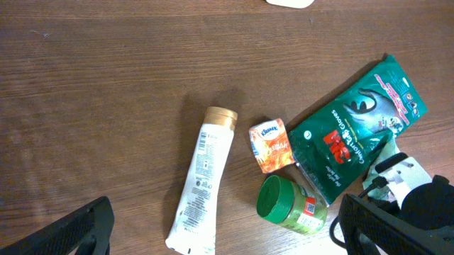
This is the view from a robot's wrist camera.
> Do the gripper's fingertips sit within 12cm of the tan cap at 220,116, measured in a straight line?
no
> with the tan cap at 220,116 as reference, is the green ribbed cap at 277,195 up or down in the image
down
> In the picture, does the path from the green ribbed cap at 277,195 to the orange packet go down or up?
up
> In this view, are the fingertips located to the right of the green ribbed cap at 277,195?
no
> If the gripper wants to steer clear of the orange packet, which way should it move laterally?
left
